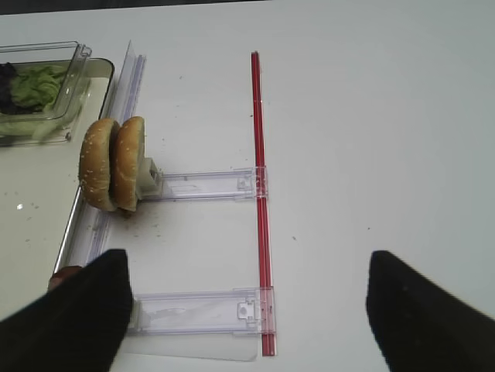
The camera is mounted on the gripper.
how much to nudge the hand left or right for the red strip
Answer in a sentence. The arm's lateral step to align the jaws with the red strip is 1.6 cm to the right.
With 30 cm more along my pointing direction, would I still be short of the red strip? no
